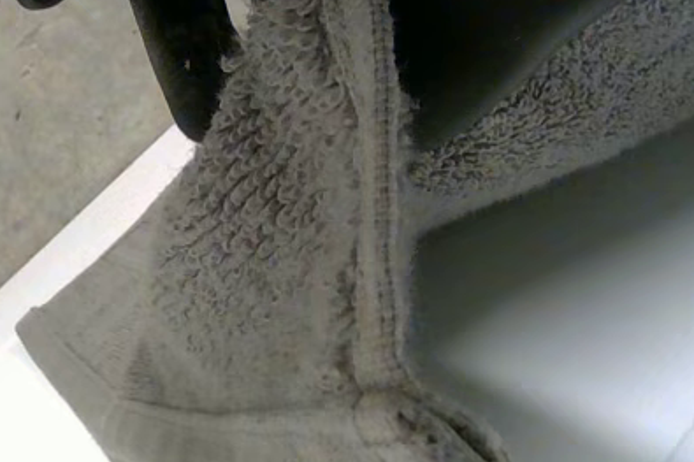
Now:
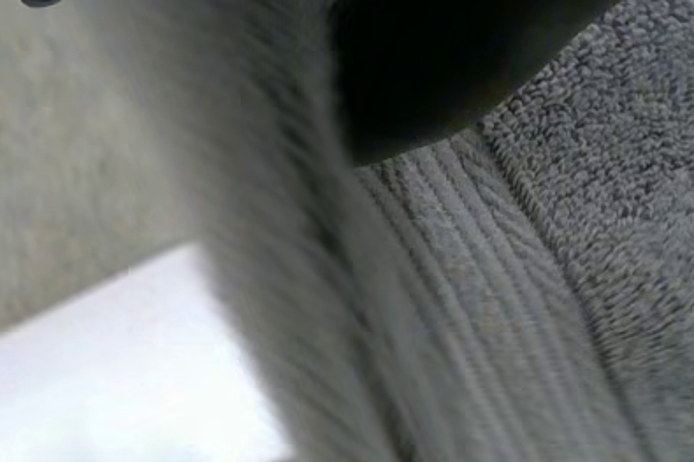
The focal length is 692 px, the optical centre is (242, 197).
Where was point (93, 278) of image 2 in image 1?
[49, 229]
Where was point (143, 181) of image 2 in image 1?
[64, 116]
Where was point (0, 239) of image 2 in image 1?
out of view
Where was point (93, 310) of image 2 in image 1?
[54, 257]
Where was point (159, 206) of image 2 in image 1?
[90, 136]
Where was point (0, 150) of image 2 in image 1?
out of view
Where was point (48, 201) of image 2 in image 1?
out of view
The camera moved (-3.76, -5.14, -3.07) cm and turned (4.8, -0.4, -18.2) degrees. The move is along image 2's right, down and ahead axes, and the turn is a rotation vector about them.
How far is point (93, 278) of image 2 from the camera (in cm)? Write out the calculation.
In image 1: (49, 229)
Lens distortion: small
Corrected for the turn = (49, 229) rotated by (-4.8, 0.4, 18.2) degrees = (44, 225)
Parallax in y = 225 − 278 = -53 px
Pixels from centre = 225 − 197 = 28 px
Depth = (focal length × move down − pixels from centre × move ahead) ÷ parallax = (692 × (-5.14) − 28 × (-3.07)) ÷ (-53) = (-3556.88 − (-85.96)) ÷ (-53) = -3470.92 ÷ (-53) = 65.5 cm
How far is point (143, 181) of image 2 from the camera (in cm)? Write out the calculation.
In image 1: (64, 116)
Lens distortion: small
Corrected for the turn = (64, 116) rotated by (-4.8, 0.4, 18.2) degrees = (95, 123)
Parallax in y = 123 − 181 = -58 px
Pixels from centre = 123 − 197 = -74 px
Depth = (focal length × move down − pixels from centre × move ahead) ÷ parallax = (692 × (-5.14) − (-74) × (-3.07)) ÷ (-58) = (-3556.88 − 227.18) ÷ (-58) = -3784.06 ÷ (-58) = 65.2 cm
